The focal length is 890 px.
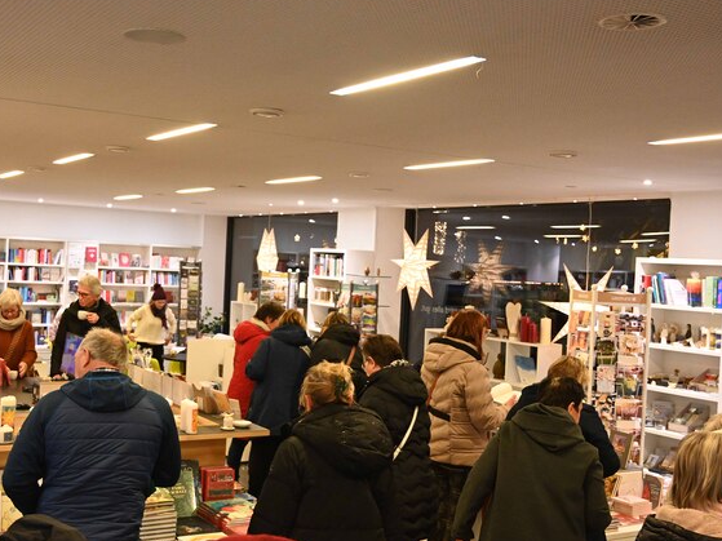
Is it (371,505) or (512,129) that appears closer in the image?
(371,505)

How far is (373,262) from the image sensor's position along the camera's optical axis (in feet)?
43.0

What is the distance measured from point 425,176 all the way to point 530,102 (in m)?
3.84

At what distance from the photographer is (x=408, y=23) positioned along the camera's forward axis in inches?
127

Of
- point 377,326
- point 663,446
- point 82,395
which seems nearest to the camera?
point 82,395

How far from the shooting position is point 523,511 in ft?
12.5

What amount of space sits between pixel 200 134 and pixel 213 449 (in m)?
2.28

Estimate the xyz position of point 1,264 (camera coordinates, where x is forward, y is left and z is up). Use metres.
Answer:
(15.47, 6.44, 0.11)

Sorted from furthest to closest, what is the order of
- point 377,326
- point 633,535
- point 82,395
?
point 377,326 > point 633,535 > point 82,395

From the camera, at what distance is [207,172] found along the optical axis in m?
8.88

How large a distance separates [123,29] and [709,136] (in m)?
3.69

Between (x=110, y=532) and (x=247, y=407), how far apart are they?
3.39 metres

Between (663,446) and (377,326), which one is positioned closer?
(663,446)

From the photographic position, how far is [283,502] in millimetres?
3443

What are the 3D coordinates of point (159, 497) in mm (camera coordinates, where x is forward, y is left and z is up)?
(4207, 964, -1090)

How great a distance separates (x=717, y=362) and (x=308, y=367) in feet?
15.0

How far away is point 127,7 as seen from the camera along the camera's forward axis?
122 inches

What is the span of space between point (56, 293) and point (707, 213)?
11.6 m

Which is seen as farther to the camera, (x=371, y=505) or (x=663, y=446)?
(x=663, y=446)

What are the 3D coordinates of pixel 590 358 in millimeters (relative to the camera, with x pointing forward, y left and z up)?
(8860, -2174, -839)

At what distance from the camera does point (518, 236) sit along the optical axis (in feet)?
38.2

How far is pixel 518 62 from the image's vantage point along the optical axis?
3.82m

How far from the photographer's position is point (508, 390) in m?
6.62
